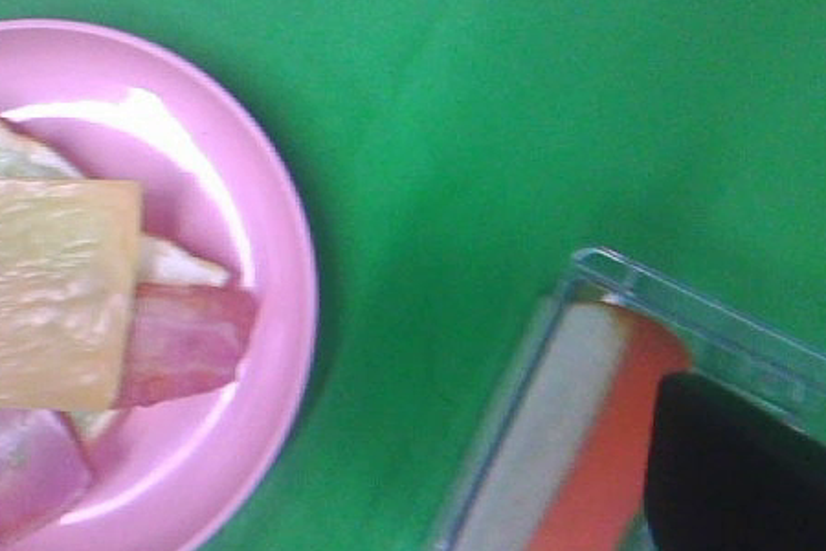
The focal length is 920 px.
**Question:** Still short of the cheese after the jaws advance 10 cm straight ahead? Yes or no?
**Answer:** Yes

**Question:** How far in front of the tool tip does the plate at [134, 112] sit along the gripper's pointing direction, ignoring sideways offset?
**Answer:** 24.7 cm

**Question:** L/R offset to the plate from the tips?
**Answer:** Left: 5.7 cm

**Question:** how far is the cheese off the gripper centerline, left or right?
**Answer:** Left: 9.9 cm

